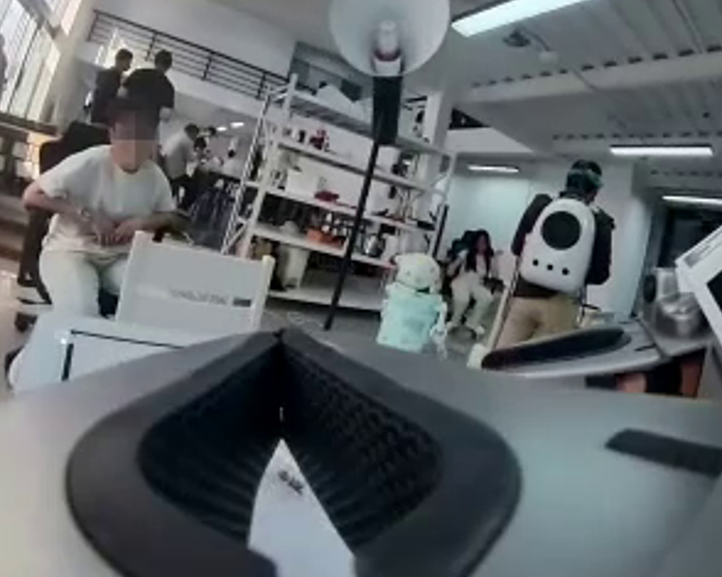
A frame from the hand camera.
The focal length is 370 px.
the surface at (367, 249) to the surface at (541, 185) straight line (feet): 9.9
proximity winner the surface at (97, 229) vs the surface at (190, 148): surface at (97, 229)
which nearer the surface at (109, 286) or the surface at (45, 335): surface at (45, 335)
distant one of the surface at (541, 185), the surface at (384, 222): surface at (541, 185)
the surface at (367, 249) camera range (feet): 12.2
the surface at (384, 222) ↔ the surface at (190, 148) distance (feet): 8.6
